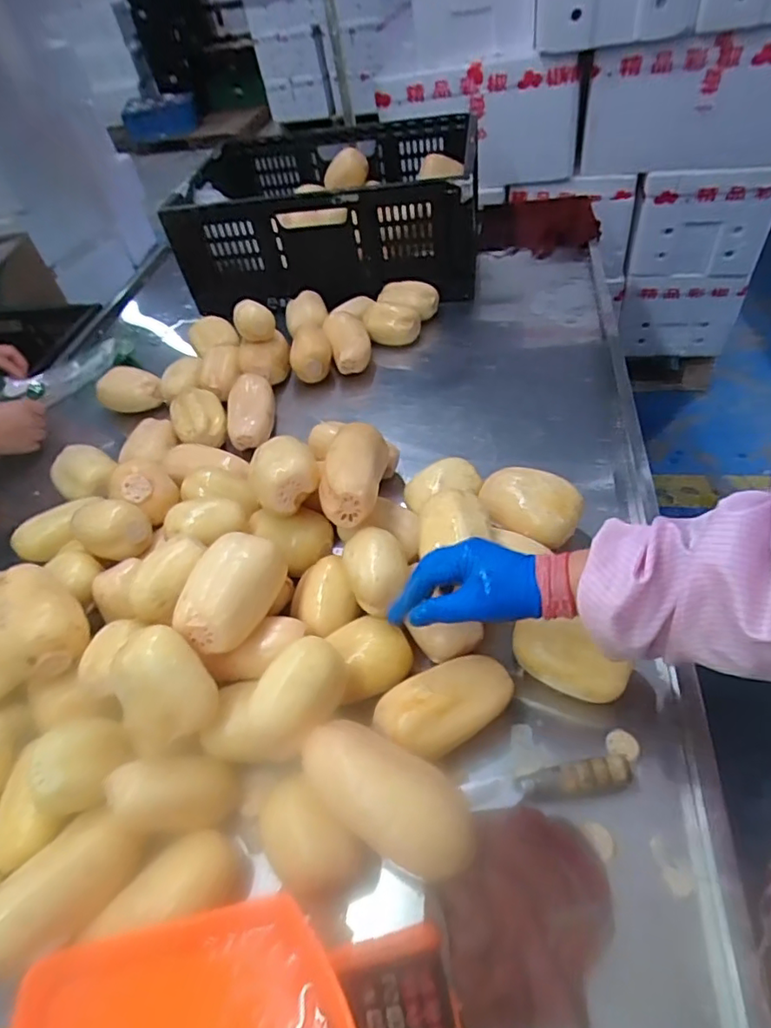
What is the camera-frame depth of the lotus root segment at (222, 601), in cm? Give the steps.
Opposite edges: (268, 539), (200, 654)
True size parallel to the image plane ≈ 13.5 cm
Size in the image = √((268 − 200)² + (654 − 539)²) = 134 px
Focal length ≈ 570 px
Depth = focal length × true size ÷ size in the image = 570 × 13.5 ÷ 134 = 57.4 cm
